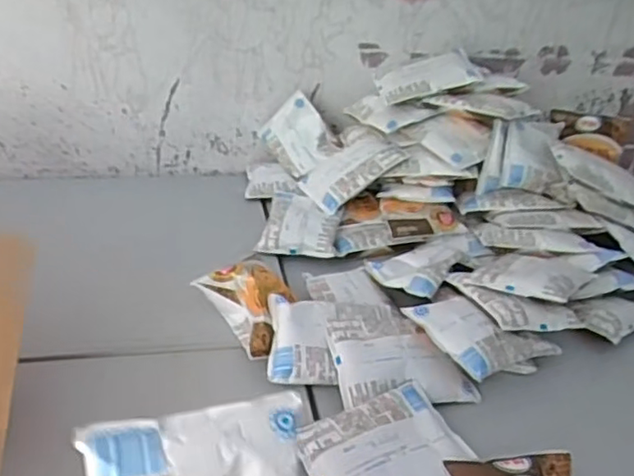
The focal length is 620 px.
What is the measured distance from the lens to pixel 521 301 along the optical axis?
59.1cm

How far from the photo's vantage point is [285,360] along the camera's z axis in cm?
54.9

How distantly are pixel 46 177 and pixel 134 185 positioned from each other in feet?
0.408

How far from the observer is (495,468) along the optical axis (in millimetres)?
461

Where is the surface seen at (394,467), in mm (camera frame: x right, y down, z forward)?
(58, 172, 466)

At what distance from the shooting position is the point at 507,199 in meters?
0.766

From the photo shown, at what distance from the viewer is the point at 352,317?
1.982ft

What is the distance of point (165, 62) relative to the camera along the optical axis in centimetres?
84.4

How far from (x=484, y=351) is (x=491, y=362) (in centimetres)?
1.1

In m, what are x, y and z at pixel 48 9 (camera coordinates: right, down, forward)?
(-0.342, -0.290, 0.788)

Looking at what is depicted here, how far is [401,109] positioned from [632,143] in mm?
520

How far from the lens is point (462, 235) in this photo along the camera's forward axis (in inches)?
30.13

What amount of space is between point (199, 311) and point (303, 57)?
16.09 inches

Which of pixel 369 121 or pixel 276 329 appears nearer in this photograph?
pixel 276 329

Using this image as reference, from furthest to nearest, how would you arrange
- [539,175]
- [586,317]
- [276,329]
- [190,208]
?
1. [190,208]
2. [539,175]
3. [586,317]
4. [276,329]

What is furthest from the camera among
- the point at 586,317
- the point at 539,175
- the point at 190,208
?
the point at 190,208

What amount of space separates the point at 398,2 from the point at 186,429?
0.748m

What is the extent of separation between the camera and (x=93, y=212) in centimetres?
83.1

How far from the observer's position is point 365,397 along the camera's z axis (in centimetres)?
53.3

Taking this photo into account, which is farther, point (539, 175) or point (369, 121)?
point (369, 121)

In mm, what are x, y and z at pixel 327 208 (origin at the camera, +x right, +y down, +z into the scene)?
(13, -37, 780)

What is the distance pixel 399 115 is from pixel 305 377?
0.410 meters

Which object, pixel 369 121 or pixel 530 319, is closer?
pixel 530 319
